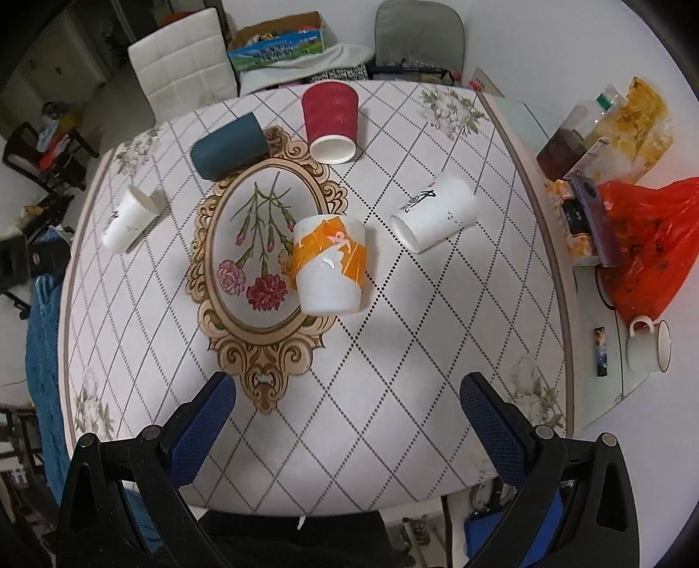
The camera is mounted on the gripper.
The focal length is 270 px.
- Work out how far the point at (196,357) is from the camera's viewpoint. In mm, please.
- around 282mm
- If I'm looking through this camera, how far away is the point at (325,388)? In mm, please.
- around 278mm
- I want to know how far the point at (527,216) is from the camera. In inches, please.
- around 13.2in
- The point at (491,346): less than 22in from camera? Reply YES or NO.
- YES
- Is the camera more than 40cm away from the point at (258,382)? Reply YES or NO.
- NO
